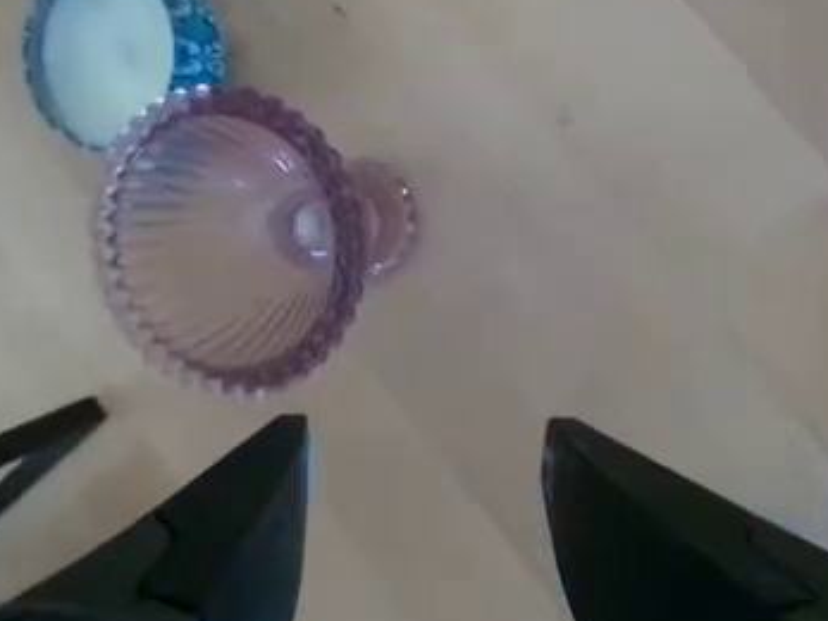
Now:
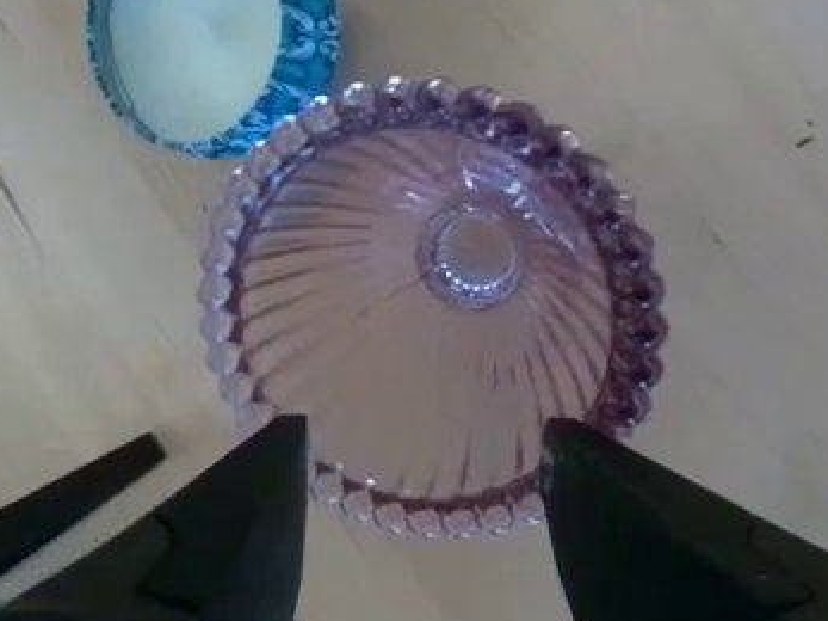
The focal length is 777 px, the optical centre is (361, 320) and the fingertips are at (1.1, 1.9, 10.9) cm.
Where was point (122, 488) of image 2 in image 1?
[73, 448]
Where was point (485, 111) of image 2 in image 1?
[272, 111]
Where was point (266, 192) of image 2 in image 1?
[126, 171]
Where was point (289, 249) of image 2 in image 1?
[156, 219]
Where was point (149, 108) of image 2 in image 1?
[76, 120]
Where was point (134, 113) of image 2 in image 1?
[65, 125]
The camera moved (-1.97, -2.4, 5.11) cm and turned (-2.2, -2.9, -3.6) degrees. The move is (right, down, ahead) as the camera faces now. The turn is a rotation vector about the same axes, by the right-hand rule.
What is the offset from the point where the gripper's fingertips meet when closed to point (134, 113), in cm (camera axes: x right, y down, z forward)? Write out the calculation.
Same point in image 1: (65, 125)
Lens distortion: small
Corrected for the turn = (65, 125) rotated by (2.2, 2.9, 3.6) degrees = (120, 80)
Shift in y = 80 - 113 = -33 px
Pixels from centre = 80 - 320 = -240 px
Depth = (focal length · move down - pixels from centre · move ahead) / shift = (777 · (-2.4) - (-240) · 5.11) / (-33) = (-1864.8 - (-1226.4)) / (-33) = -638.4 / (-33) = 19.3 cm
Right of the camera = (x - centre x) · depth / focal length = (134 - 361) · 19.3 / 777 = -5.6 cm
Down from the camera = (y - centre y) · depth / focal length = (113 - 320) · 19.3 / 777 = -5.1 cm
Offset = (right, down, depth) - fingertips = (-5.6, -5.1, 19.3) - (1.1, 1.9, 10.9) = (-6.7, -7.0, 8.4) cm
Would closing now pinch that exact spot? no
